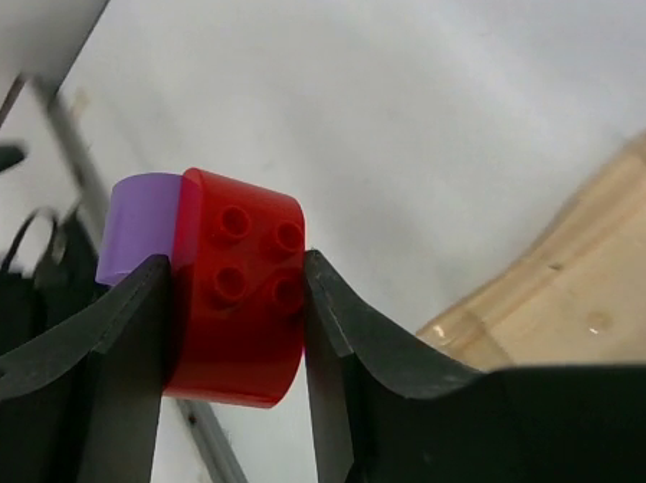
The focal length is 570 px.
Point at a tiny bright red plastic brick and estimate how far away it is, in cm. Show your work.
Pixel: (240, 233)
Edges: (232, 403), (242, 182)
Size in the image = √((242 − 232)² + (403 − 182)²) = 221 px
Real size ≈ 5.6 cm
Distance from the camera = focal length × real size ÷ size in the image = 570 × 5.6 ÷ 221 = 14.4 cm
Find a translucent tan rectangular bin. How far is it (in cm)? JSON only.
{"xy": [615, 286], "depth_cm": 27.1}
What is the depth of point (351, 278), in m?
0.367
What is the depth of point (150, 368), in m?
0.111
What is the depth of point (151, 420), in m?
0.113
